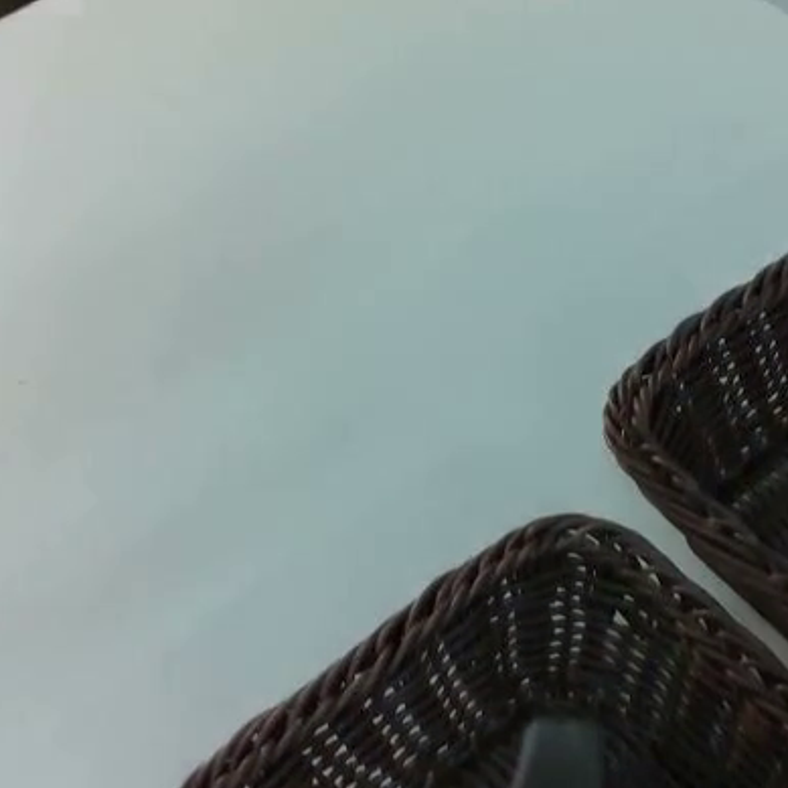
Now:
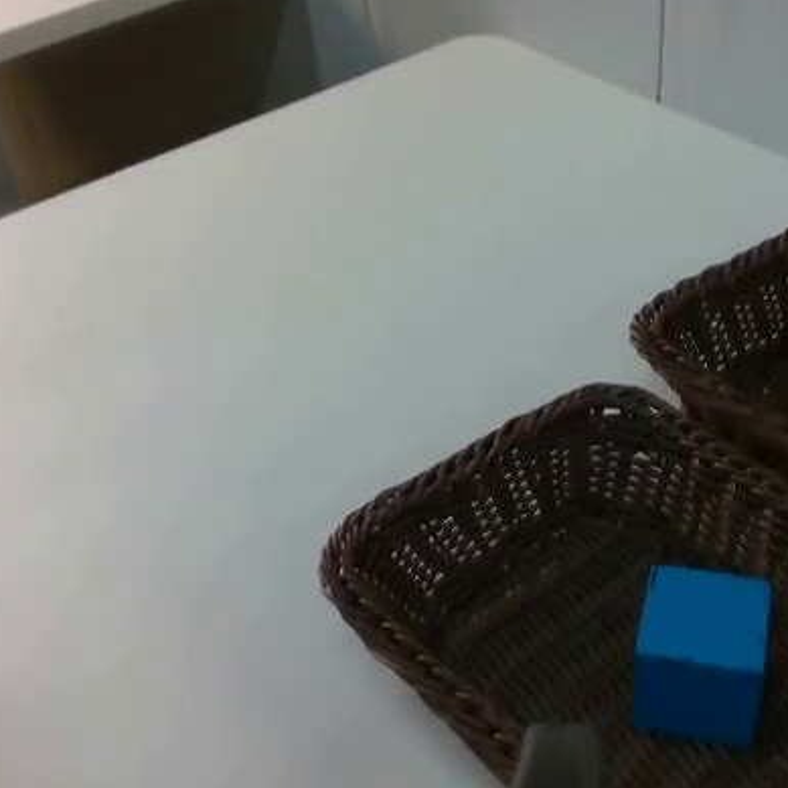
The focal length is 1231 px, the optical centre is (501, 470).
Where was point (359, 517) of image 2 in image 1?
[201, 783]
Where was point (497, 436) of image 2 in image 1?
[409, 620]
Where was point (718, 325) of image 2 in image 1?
[730, 379]
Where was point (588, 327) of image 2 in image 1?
[548, 328]
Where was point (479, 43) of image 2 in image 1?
out of view
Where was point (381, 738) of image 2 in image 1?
out of view
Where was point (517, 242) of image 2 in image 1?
[452, 175]
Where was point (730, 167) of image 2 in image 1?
[745, 42]
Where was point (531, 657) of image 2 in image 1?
out of view
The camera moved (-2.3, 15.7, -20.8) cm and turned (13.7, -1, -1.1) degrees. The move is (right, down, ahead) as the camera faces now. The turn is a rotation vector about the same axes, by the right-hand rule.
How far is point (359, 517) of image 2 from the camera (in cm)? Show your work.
In image 1: (201, 783)
Lens distortion: small
Corrected for the turn = (201, 783) rotated by (-13.7, 1, 1.1) degrees = (187, 1115)
Shift in y = 1115 - 517 = 598 px
Pixels from centre = 1115 - 470 = 645 px
Depth = (focal length * move down - pixels from centre * move ahead) / shift = (1231 * 15.7 - 645 * (-20.8)) / 598 = (19326.7 - (-13416)) / 598 = 32742.7 / 598 = 54.8 cm
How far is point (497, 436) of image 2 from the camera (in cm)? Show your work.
In image 1: (409, 620)
Lens distortion: small
Corrected for the turn = (409, 620) rotated by (-13.7, 1, 1.1) degrees = (420, 932)
Shift in y = 932 - 436 = 496 px
Pixels from centre = 932 - 470 = 462 px
Depth = (focal length * move down - pixels from centre * move ahead) / shift = (1231 * 15.7 - 462 * (-20.8)) / 496 = (19326.7 - (-9609.6)) / 496 = 28936.3 / 496 = 58.3 cm
